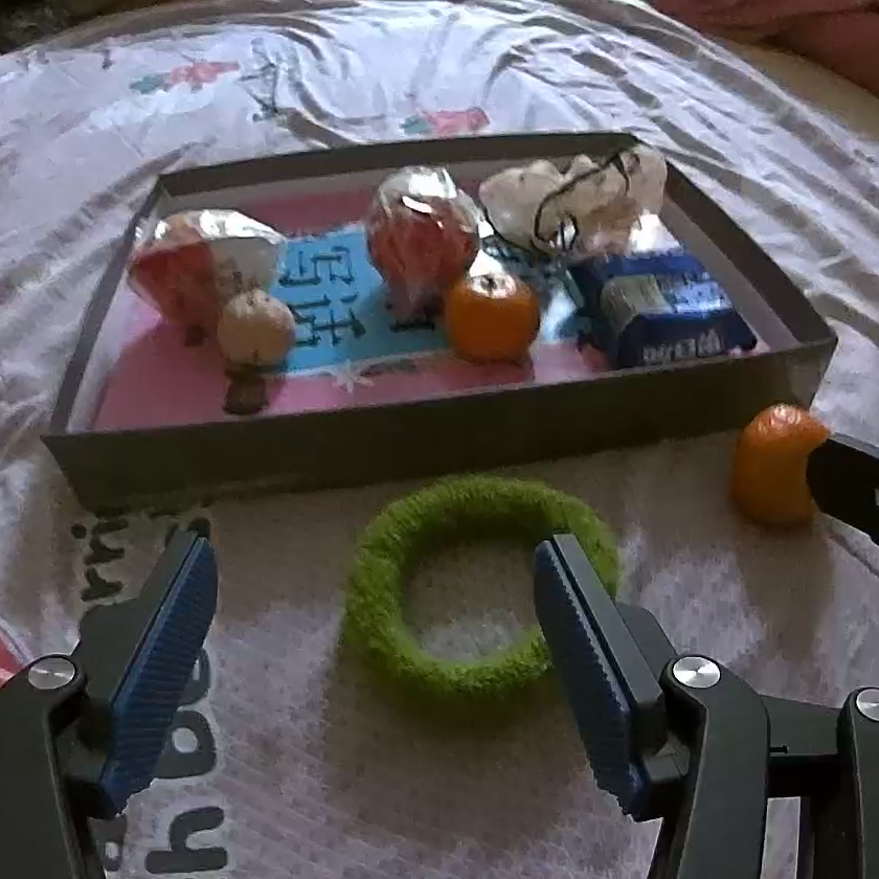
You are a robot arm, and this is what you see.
A gripper closing on the tan ball at (x=254, y=328) needs an opening of about 3 cm.
By my estimate, the tan ball at (x=254, y=328) is 25 cm from the camera.
